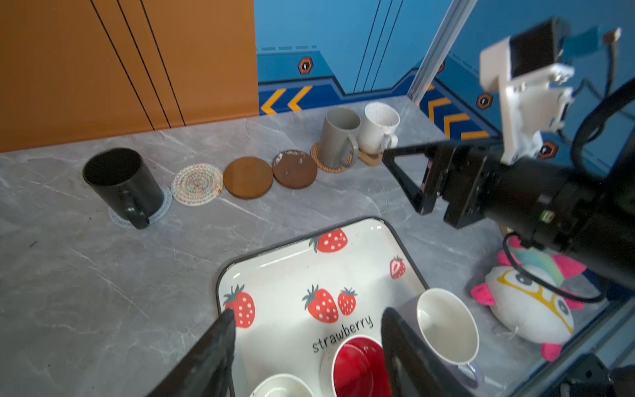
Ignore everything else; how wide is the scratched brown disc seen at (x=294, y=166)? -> 106mm.
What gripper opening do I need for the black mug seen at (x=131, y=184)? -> 83mm.
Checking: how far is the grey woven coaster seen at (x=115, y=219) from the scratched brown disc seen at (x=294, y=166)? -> 361mm.
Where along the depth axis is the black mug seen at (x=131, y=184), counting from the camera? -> 354mm.
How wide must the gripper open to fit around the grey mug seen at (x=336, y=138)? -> 81mm.
